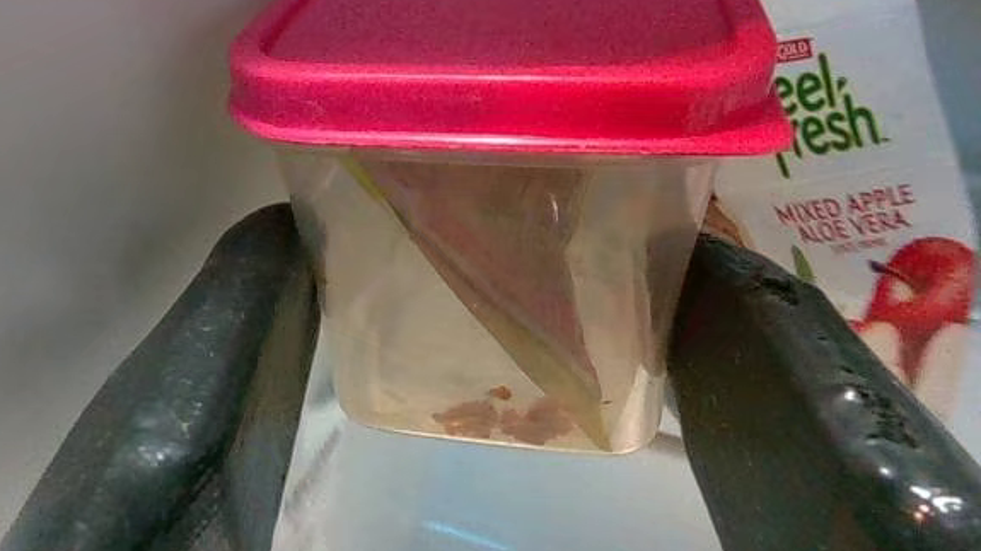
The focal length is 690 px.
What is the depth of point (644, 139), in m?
0.065
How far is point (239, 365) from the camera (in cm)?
6.4
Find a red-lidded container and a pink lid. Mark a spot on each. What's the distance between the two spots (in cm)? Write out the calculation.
Red-lidded container: pixel (500, 89), depth ≈ 6.7 cm
Pink lid: pixel (577, 12), depth ≈ 8.3 cm
Offset across the image ≈ 1.6 cm
Depth offset = 8.3 - 6.7 = 1.6 cm
Distance = √(offset across the image² + depth offset²) = √(1.6² + 1.6²) = 2.3 cm
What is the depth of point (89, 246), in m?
0.084
